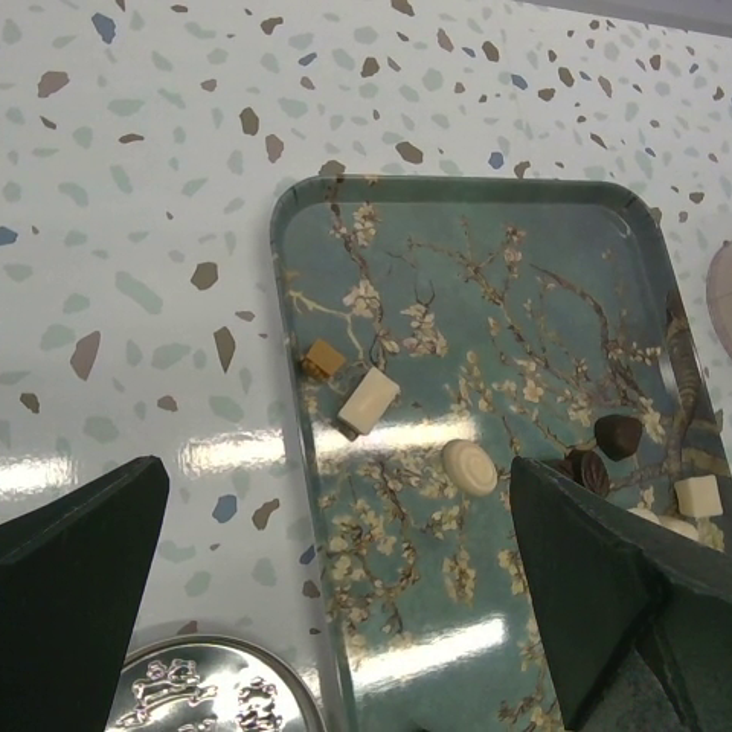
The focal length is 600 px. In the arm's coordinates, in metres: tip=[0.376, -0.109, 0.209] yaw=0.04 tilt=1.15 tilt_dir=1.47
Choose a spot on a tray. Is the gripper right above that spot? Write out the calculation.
Tray: pixel (519, 308)
Spot straight below the gripper: (241, 509)
Gap right in the picture ≈ 0.180 m
Gap up in the picture ≈ 0.139 m
Picture right, in the arm's axes = (cos(yaw), sin(yaw)) = (cos(0.04), sin(0.04)) = (0.999, 0.040)
Picture up, in the arm's axes = (-sin(yaw), cos(yaw)) = (-0.040, 0.999)
Move = gap right * picture right + gap up * picture up = 0.180 * (0.999, 0.040) + 0.139 * (-0.040, 0.999) = (0.174, 0.146) m
Goal = tip + move = (0.376, -0.109) + (0.174, 0.146) = (0.550, 0.037) m
Length of the move = sqrt(0.174^2 + 0.146^2) = 0.227 m
Lined up (within 0.02 m)? 0.227 >= 0.02, so no
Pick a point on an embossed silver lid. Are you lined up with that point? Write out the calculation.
Embossed silver lid: pixel (191, 682)
Spot straight below the gripper: (241, 509)
Gap right in the picture ≈ -0.020 m
Gap up in the picture ≈ -0.084 m
Picture right, in the arm's axes = (cos(yaw), sin(yaw)) = (cos(0.04), sin(0.04)) = (0.999, 0.040)
Picture up, in the arm's axes = (-sin(yaw), cos(yaw)) = (-0.040, 0.999)
Move = gap right * picture right + gap up * picture up = -0.020 * (0.999, 0.040) + (-0.084) * (-0.040, 0.999) = (-0.017, -0.085) m
Goal = tip + move = (0.376, -0.109) + (-0.017, -0.085) = (0.359, -0.194) m
Length of the move = sqrt((-0.017)^2 + (-0.085)^2) = 0.087 m
Lined up (within 0.02 m)? 0.087 >= 0.02, so no
